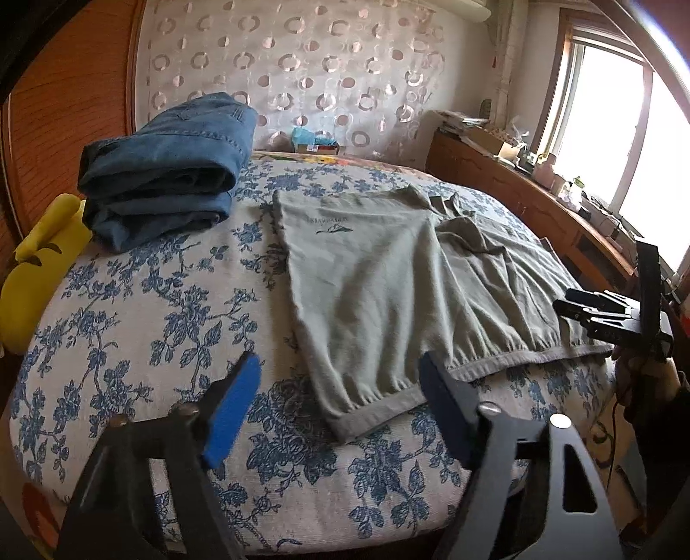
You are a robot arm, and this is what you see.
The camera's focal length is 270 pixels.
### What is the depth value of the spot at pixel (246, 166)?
36.5 centimeters

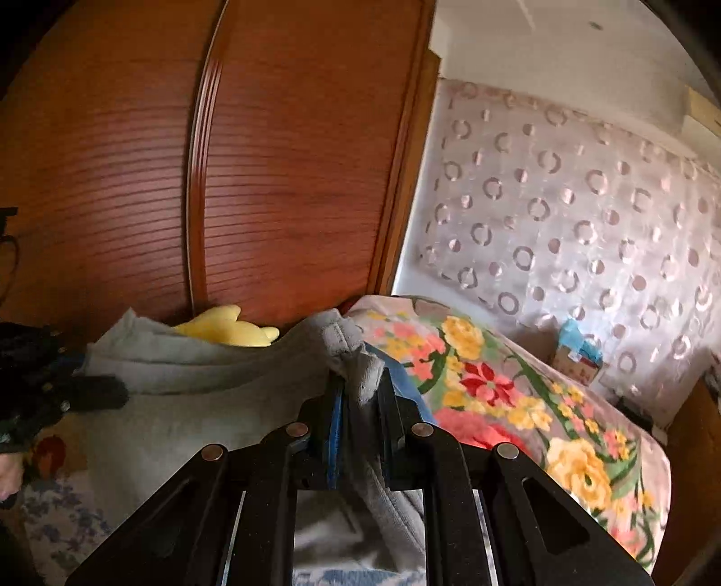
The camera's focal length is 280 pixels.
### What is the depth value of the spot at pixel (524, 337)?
160.2 centimeters

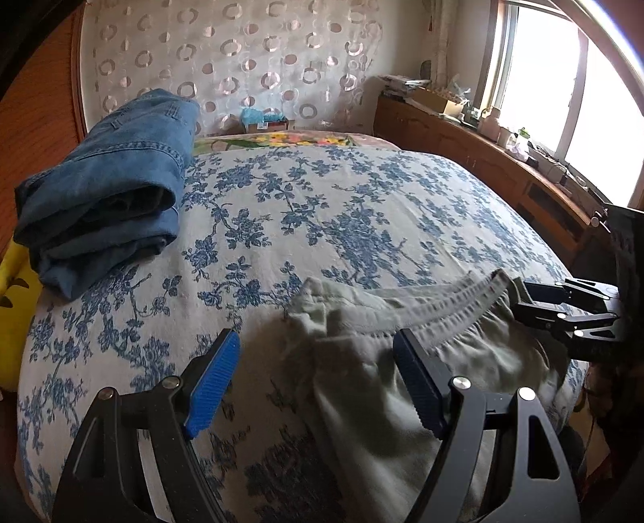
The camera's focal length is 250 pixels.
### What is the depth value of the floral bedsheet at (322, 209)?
24.2 centimeters

